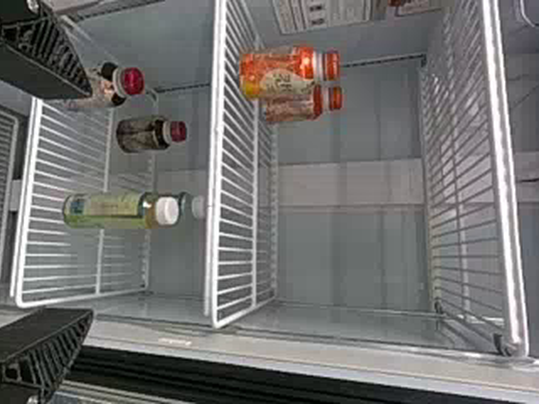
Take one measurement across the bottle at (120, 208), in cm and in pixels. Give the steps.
True span ≈ 5.0 cm
Opposite edges: (120, 194), (120, 228)
Span in the image = 228 - 194 = 34 px
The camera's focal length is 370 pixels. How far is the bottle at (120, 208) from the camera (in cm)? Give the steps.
Distance from the camera = focal length · true span / span in the image = 370 · 5.0 / 34 = 54.4 cm
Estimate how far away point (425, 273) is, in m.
0.648
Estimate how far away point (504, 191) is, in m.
0.330
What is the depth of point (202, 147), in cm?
80.5
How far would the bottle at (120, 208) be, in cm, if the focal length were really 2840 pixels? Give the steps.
Distance from the camera = focal length · true span / span in the image = 2840 · 5.0 / 34 = 417.6 cm
